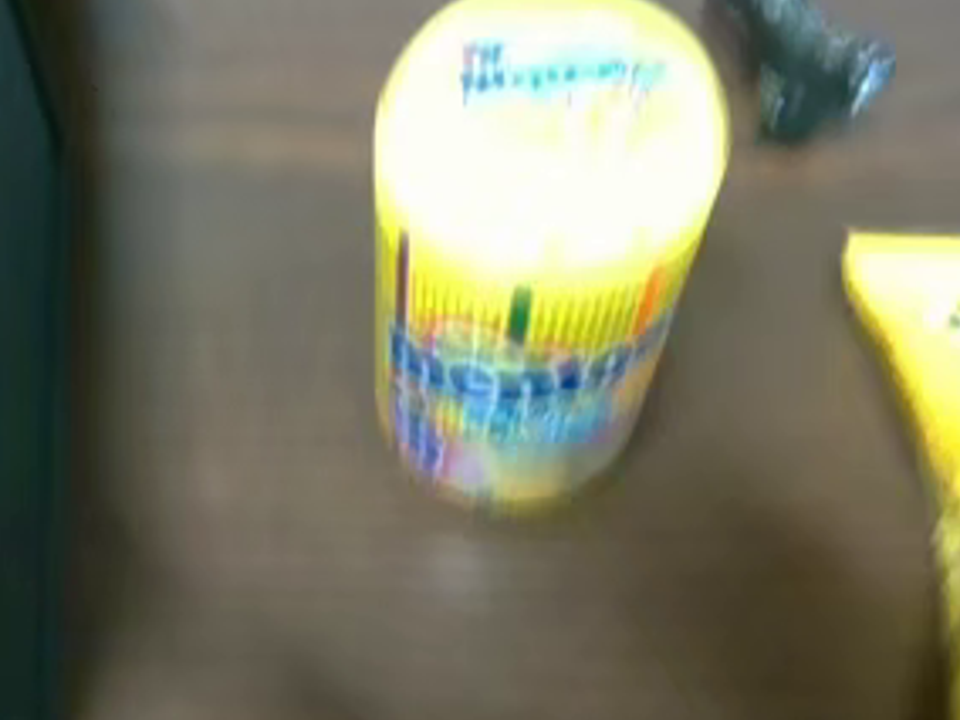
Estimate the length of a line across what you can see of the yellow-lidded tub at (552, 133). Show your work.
True size ≈ 5.1 cm
Edge pixels: (380, 243), (698, 243)
Apparent size = 698 − 380 = 318 px
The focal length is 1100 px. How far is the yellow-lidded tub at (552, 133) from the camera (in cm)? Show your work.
Depth = focal length × true size ÷ apparent size = 1100 × 5.1 ÷ 318 = 17.6 cm
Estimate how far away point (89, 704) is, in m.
0.21
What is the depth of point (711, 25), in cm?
32.3
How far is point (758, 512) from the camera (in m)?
0.23
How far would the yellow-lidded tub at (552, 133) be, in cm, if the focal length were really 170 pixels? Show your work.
Depth = focal length × true size ÷ apparent size = 170 × 5.1 ÷ 318 = 2.7 cm
